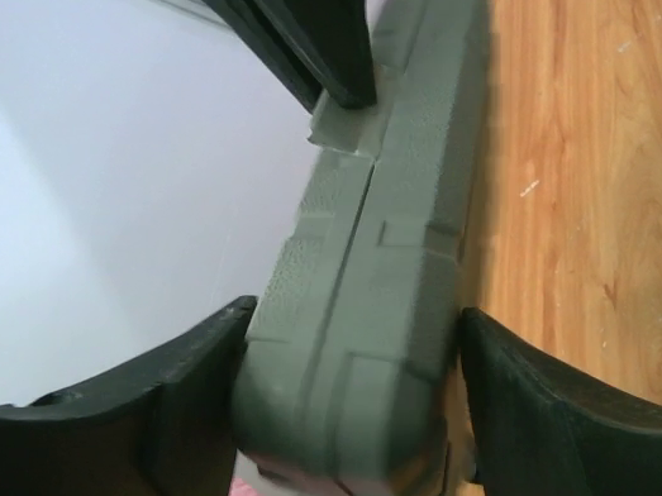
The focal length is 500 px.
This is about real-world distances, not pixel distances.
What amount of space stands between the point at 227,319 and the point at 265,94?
0.846 metres

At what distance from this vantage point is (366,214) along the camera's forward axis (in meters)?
0.119

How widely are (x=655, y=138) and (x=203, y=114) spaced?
69.8cm

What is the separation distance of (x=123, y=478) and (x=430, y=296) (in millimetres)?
64

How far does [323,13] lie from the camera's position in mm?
132

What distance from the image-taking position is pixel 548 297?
0.401m

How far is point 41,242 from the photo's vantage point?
27.86 inches

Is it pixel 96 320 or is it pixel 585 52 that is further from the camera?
pixel 96 320

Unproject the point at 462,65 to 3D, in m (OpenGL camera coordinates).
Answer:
(0.035, 0.049, -0.131)

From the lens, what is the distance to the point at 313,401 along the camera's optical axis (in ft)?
0.322

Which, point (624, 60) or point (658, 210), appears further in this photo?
point (624, 60)

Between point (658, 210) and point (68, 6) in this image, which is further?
point (68, 6)

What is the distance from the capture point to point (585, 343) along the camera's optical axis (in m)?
0.351

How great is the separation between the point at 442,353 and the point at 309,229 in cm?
4.4

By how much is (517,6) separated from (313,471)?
0.656 metres

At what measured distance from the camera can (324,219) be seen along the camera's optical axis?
0.123 m

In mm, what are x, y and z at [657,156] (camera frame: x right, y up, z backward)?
(233, 66, -336)

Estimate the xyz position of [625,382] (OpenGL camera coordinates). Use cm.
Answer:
(19.3, -8.8, -30.9)

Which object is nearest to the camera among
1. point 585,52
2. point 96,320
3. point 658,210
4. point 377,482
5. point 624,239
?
point 377,482

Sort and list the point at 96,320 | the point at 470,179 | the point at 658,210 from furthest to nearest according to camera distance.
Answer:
the point at 96,320, the point at 658,210, the point at 470,179

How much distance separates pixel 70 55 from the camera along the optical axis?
0.799m

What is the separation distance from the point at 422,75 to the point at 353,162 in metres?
0.032

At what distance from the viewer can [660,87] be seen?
351 millimetres
